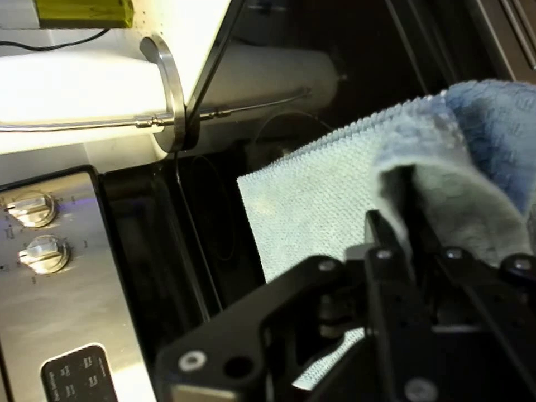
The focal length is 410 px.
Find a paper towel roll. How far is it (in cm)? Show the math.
Location: (53, 87)
Edge pixels: (55, 52), (66, 144)
Size in the image = √((66 − 55)² + (144 − 52)²) = 93 px
Actual size ≈ 12.1 cm
Depth = focal length × actual size / size in the image = 410 × 12.1 / 93 = 53.3 cm
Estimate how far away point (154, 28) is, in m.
0.588
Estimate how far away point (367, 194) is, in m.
0.260
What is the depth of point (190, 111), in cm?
54.4
